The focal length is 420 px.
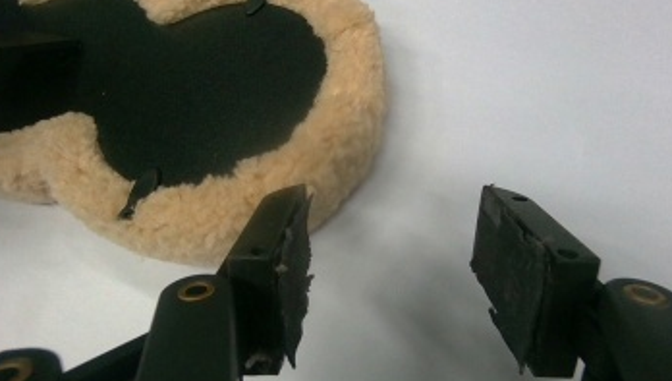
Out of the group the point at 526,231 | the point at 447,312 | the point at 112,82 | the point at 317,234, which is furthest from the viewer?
the point at 112,82

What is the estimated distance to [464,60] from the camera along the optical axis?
173 millimetres

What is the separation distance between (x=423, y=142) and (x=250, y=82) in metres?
0.067

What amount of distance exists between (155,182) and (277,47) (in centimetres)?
6.6

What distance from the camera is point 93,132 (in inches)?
6.06

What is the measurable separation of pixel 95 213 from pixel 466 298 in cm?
11.9

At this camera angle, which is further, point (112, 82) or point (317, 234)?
point (112, 82)

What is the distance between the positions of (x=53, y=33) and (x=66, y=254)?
10.2cm

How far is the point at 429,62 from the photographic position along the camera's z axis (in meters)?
0.176

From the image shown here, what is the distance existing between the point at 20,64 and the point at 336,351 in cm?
16.7

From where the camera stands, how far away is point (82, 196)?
0.139 metres

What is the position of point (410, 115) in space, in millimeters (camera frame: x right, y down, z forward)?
(29, -29, 165)

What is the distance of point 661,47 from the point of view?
15.8 centimetres

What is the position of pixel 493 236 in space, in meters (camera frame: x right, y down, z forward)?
(0.034, 0.010, 0.090)

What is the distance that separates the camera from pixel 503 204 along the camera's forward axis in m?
0.087

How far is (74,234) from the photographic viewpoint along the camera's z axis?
168mm

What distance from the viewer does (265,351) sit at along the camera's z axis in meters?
0.075

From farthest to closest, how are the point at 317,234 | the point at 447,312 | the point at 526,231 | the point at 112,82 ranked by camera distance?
the point at 112,82
the point at 317,234
the point at 447,312
the point at 526,231

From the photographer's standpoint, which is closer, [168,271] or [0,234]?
[168,271]

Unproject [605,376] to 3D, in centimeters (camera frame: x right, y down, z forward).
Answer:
(4.1, 2.8, 6.2)

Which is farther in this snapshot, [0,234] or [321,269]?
[0,234]

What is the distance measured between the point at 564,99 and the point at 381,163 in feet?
0.238

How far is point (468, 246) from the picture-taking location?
0.438 ft
